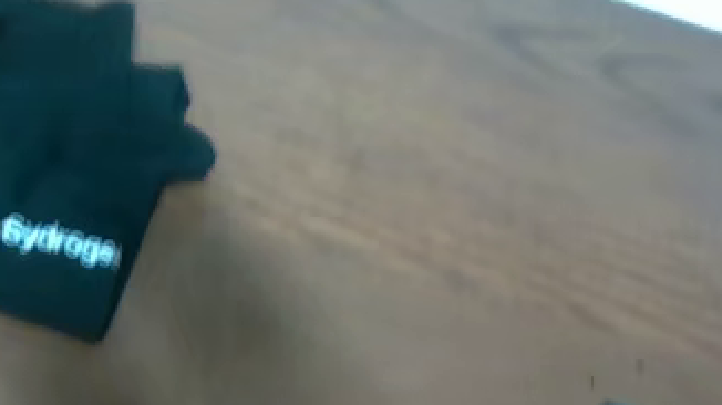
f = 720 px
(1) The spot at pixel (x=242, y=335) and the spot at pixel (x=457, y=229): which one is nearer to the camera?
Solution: The spot at pixel (x=242, y=335).
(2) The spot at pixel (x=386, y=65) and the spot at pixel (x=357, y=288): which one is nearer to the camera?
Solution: The spot at pixel (x=357, y=288).
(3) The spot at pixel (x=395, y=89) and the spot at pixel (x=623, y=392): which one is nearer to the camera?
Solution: The spot at pixel (x=623, y=392).
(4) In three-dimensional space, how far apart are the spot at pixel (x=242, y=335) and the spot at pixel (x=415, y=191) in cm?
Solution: Approximately 15.9 cm.
